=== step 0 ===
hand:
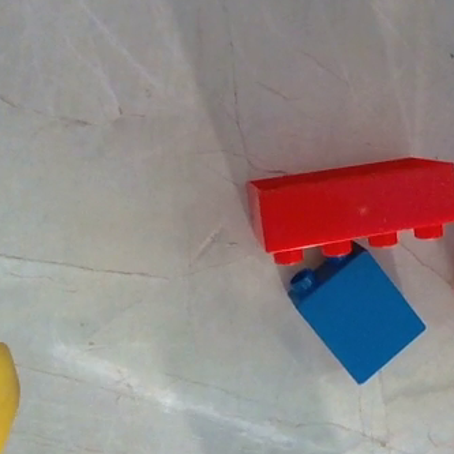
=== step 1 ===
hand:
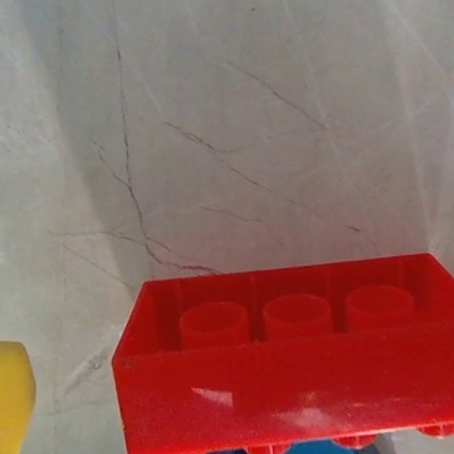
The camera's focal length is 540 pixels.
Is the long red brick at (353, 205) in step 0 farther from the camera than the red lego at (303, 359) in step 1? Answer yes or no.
Yes

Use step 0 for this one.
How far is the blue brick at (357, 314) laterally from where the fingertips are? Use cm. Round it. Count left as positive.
-3

